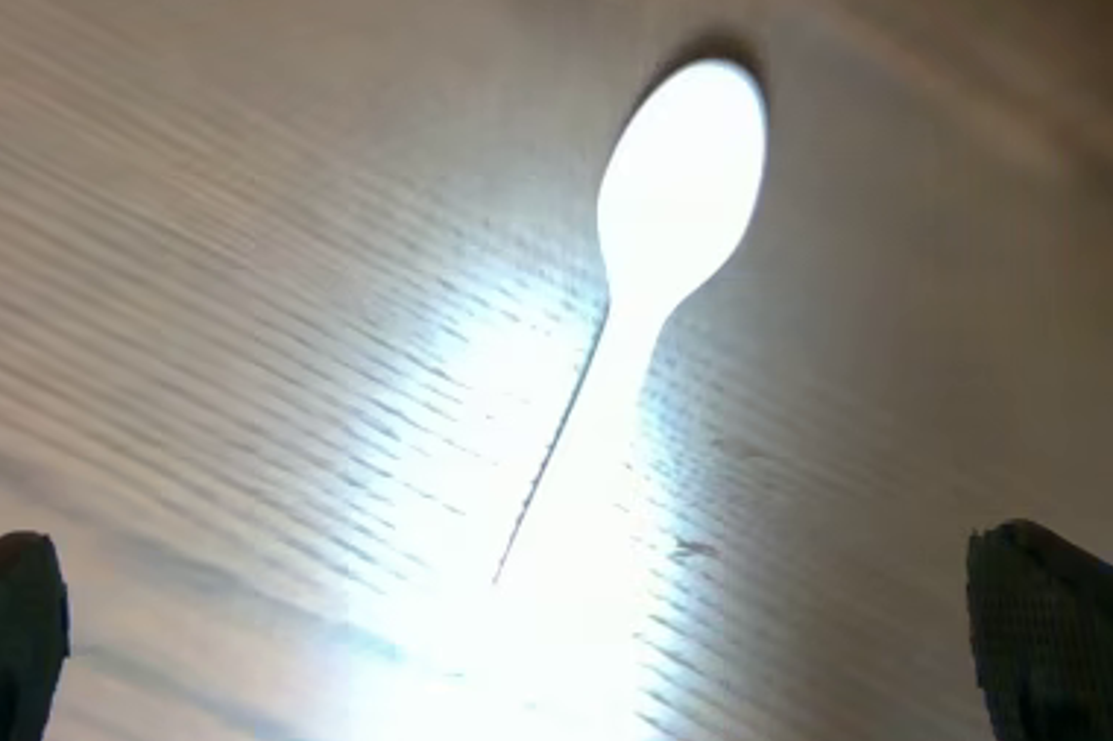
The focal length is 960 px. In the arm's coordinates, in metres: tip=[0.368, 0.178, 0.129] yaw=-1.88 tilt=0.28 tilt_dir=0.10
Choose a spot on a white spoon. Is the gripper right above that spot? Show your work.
White spoon: pixel (683, 177)
Where the gripper would land: (604, 265)
Gap right in the picture ≈ 0.017 m
Gap up in the picture ≈ 0.021 m
Picture right, in the arm's axes = (cos(yaw), sin(yaw)) = (cos(-1.88), sin(-1.88)) = (-0.304, -0.953)
Picture up, in the arm's axes = (-sin(yaw), cos(yaw)) = (0.953, -0.304)
Move = gap right × picture right + gap up × picture up = 0.017 × (-0.304, -0.953) + 0.021 × (0.953, -0.304) = (0.015, -0.023) m
Goal = tip + move = (0.368, 0.178) + (0.015, -0.023) = (0.383, 0.155) m
Length of the move = √(0.015² + (-0.023)²) = 0.027 m
Lined up (within 0.02 m)? 0.027 ≥ 0.02, so no
